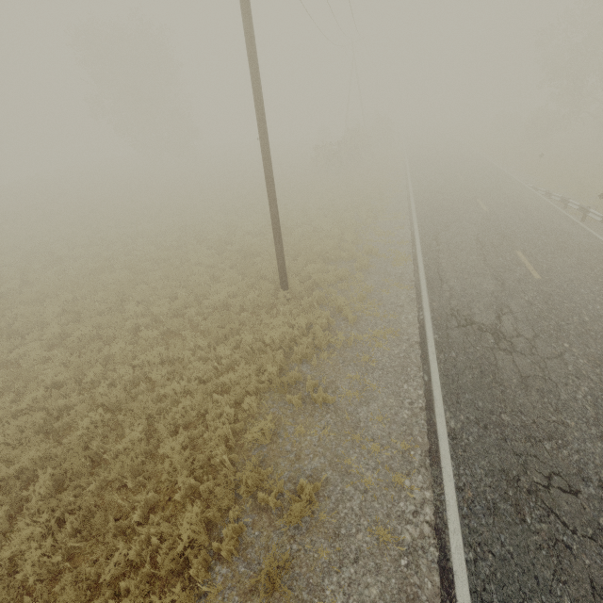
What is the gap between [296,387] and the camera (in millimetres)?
7371

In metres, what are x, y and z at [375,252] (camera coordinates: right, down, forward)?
(3.20, -2.14, 13.04)

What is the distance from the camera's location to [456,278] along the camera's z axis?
10.6m

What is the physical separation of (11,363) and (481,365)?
13324 mm

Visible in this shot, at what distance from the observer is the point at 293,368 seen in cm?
793

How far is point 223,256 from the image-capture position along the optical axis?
554 inches

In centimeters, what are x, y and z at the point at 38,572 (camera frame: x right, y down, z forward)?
(-397, 409, 455)

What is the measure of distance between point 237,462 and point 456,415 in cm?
454

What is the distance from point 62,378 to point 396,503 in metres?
8.53

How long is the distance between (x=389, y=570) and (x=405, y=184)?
23690 mm

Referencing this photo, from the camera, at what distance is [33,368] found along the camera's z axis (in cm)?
823

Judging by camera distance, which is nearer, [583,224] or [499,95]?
[583,224]

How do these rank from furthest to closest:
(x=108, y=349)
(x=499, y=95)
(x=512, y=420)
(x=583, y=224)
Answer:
(x=499, y=95) > (x=583, y=224) > (x=108, y=349) > (x=512, y=420)

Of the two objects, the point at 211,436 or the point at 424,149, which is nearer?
the point at 211,436

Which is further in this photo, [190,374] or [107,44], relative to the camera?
[107,44]

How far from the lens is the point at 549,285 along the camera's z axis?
31.9 feet

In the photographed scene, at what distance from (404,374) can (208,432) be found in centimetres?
470

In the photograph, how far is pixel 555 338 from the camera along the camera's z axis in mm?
7688

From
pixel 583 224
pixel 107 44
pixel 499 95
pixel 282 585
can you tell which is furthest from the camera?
pixel 499 95

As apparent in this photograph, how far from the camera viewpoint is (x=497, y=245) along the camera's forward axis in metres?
12.4

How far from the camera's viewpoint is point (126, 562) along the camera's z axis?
4766 millimetres

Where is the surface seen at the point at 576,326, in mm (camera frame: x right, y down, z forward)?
(7284, 662, 7996)
